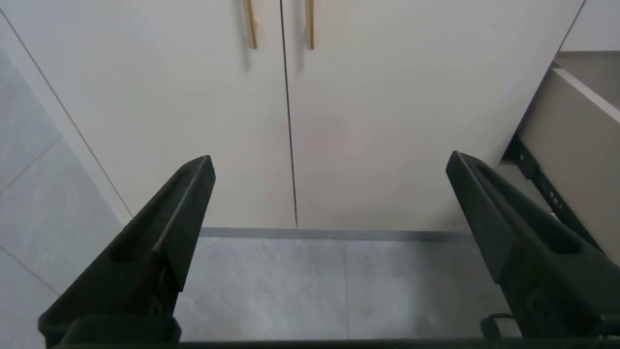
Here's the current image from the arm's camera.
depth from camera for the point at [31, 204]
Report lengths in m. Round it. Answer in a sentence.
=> The camera sees the point at [31, 204] at a depth of 0.56 metres.
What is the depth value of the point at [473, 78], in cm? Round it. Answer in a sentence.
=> The distance between the lens and the point at [473, 78] is 51 centimetres.
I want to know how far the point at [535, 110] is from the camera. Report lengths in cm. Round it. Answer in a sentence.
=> The camera is separated from the point at [535, 110] by 56 centimetres.
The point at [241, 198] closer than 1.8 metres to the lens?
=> yes
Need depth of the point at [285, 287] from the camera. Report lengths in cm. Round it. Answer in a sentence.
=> In camera coordinates, the point at [285, 287] has a depth of 84 centimetres.
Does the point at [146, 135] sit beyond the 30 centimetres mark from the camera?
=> yes
